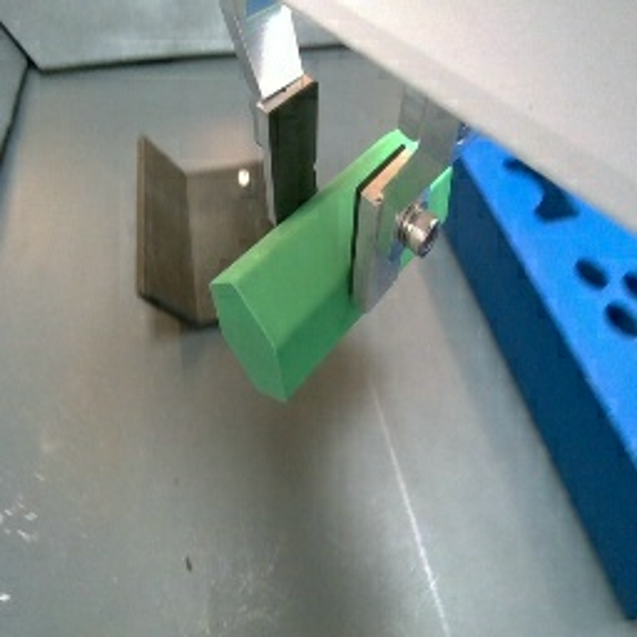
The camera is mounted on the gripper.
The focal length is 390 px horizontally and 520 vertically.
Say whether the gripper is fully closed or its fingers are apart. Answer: The gripper's fingers are apart, so it isn't fully closed.
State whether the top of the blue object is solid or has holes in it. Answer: The top of the blue object has holes in it.
Could you estimate how far the spot at <304, 287> is from the camera? Report lengths in centimeters. Answer: approximately 12.5 centimeters
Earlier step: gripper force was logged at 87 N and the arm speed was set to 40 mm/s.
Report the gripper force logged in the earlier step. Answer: The gripper force was logged at 87 N.
does the spot @ <561, 302> sit closer to the lens than the fixture @ <195, 227> does
(Y/N) Answer: Y
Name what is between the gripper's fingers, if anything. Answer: A green angular bar
What's the range from the camera to the spot at <70, 60>? Report lengths in centimeters. Answer: approximately 39.0 centimeters
